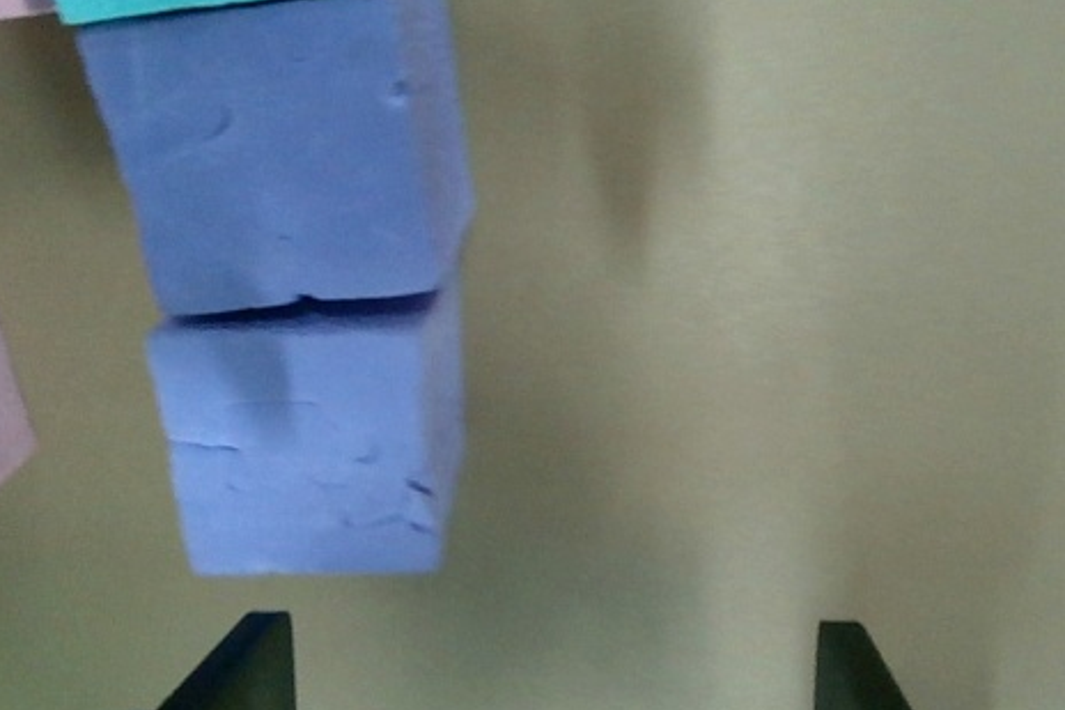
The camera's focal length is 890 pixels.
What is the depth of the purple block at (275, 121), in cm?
17.0
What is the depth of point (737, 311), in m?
0.247
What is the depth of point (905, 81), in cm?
22.3
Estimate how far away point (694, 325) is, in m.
0.248
